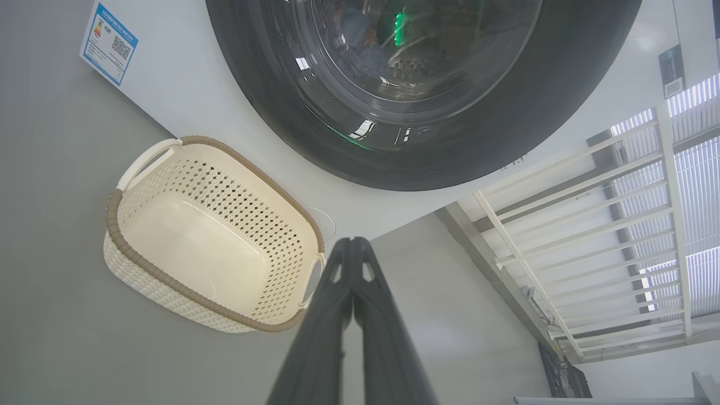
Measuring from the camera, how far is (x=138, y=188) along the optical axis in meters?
0.335

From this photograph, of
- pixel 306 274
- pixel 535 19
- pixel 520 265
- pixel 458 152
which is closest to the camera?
pixel 535 19

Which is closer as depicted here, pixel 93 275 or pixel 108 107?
pixel 93 275

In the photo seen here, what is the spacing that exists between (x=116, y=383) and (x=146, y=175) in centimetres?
25.2

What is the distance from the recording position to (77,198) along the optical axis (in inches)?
14.36

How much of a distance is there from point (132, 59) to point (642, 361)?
10.202 ft

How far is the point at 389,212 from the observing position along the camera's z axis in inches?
20.38

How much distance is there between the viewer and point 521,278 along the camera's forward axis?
69.23 inches

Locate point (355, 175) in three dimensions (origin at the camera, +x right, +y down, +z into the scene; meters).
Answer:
(-0.006, -0.032, 0.422)

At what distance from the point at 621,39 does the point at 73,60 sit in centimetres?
76.1

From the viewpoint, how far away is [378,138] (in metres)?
0.398

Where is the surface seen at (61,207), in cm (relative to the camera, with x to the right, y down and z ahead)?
(-39.8, 1.4, 34.7)

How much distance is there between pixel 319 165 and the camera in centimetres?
42.4

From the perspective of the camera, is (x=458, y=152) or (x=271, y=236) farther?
(x=271, y=236)

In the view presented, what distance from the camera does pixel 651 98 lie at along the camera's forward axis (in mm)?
320

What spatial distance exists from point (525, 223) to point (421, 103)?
1.452 meters

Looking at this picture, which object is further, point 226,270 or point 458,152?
point 226,270

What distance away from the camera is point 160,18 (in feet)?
1.165

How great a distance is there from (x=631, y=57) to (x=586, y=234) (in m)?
1.481

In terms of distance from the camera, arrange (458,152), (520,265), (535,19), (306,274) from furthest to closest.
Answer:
1. (520,265)
2. (306,274)
3. (458,152)
4. (535,19)

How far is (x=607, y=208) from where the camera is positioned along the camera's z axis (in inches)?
52.70

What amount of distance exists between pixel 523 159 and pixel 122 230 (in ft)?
1.923

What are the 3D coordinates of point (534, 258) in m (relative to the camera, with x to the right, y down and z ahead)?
(1.048, 0.372, 1.626)
